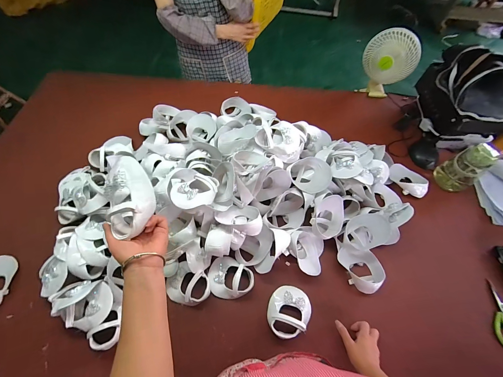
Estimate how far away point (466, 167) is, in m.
0.814
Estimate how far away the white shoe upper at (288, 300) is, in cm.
67.6
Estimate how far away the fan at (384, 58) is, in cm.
103.6
